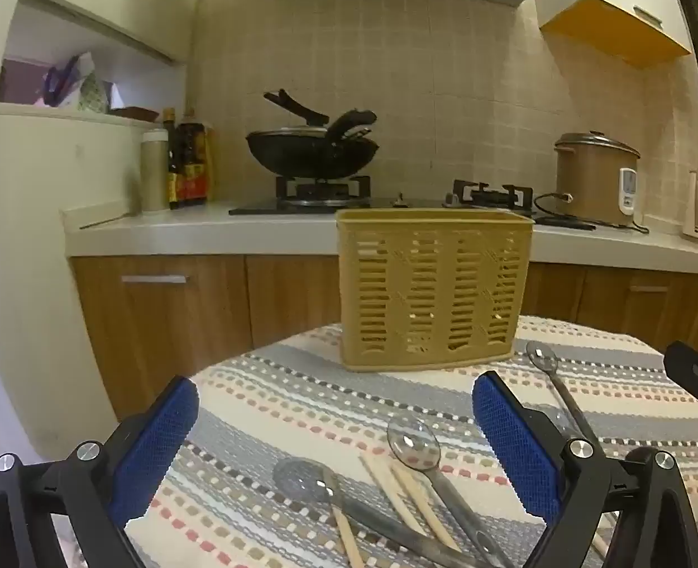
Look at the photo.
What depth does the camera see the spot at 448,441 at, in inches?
9.1
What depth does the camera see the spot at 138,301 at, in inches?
21.8
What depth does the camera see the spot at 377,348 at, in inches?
12.6
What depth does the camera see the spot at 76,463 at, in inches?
2.1
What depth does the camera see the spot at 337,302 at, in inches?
21.6
